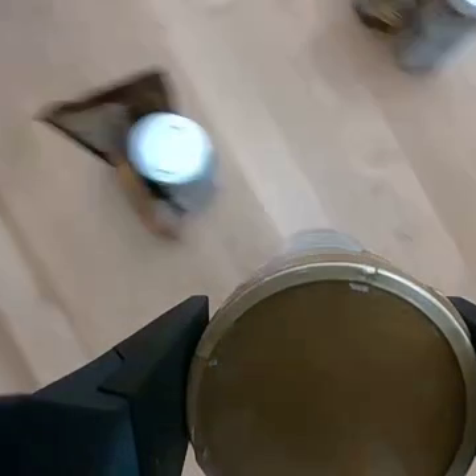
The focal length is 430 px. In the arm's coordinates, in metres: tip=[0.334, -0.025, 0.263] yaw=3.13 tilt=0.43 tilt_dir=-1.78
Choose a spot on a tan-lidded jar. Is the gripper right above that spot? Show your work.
Tan-lidded jar: at (333, 357)
Spot straight below the gripper: (329, 313)
Gap right in the image ≈ -0.005 m
Gap up in the image ≈ -0.005 m
Image right, in the arm's axes = (cos(yaw), sin(yaw)) = (cos(3.13), sin(3.13)) = (-1.000, 0.012)
Image up, in the arm's axes = (-sin(yaw), cos(yaw)) = (-0.012, -1.000)
Move = gap right × image right + gap up × image up = -0.005 × (-1.000, 0.012) + (-0.005) × (-0.012, -1.000) = (0.005, 0.005) m
New position = tip + move = (0.334, -0.025) + (0.005, 0.005) = (0.339, -0.020) m
Length of the move = √(0.005² + 0.005²) = 0.007 m
Lined up (within 0.02 m)? 0.007 < 0.02, so yes
